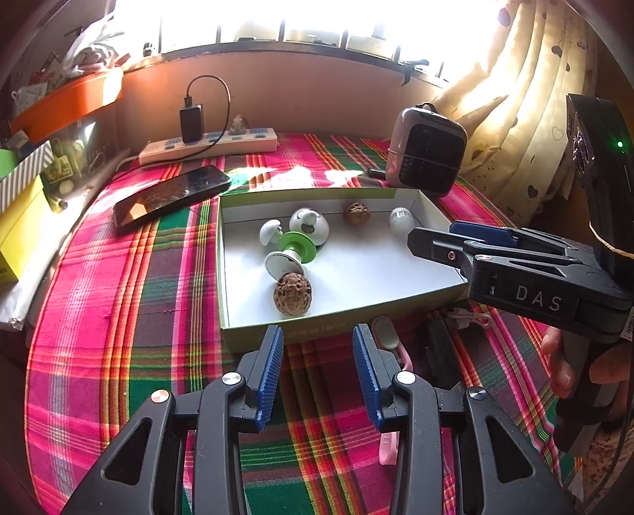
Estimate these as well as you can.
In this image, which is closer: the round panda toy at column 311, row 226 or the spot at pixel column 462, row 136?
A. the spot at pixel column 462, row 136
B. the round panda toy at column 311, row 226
B
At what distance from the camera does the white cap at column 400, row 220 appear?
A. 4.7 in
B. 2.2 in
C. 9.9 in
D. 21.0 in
C
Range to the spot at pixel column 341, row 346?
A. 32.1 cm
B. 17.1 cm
B
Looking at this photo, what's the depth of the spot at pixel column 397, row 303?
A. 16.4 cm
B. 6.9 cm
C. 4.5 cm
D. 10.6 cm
A
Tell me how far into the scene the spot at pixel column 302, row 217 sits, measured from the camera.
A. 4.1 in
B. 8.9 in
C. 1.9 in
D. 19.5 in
B
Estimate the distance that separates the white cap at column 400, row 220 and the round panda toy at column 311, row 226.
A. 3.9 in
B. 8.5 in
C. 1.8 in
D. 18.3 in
A
